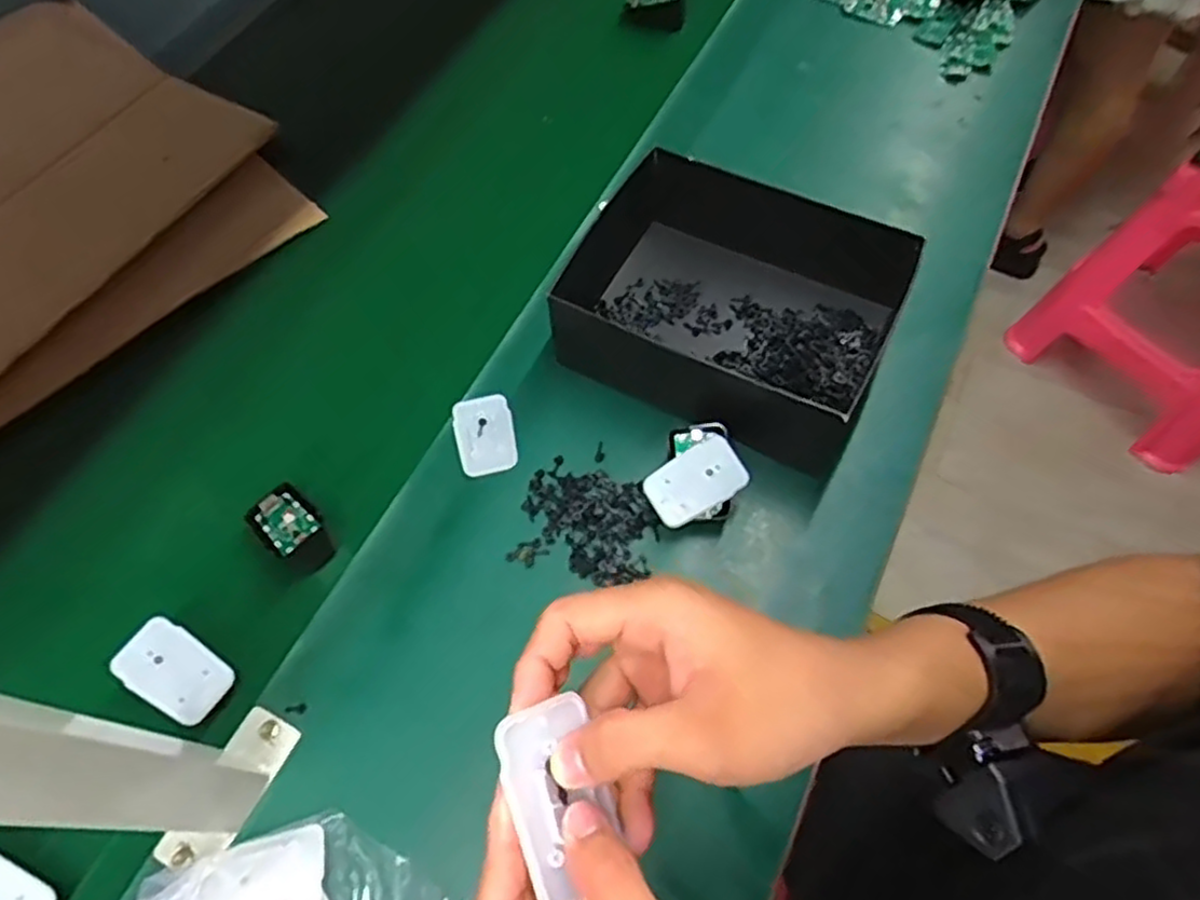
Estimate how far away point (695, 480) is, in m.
0.53
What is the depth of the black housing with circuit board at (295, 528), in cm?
55.3
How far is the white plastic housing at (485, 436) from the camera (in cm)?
58.6
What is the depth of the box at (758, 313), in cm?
59.9
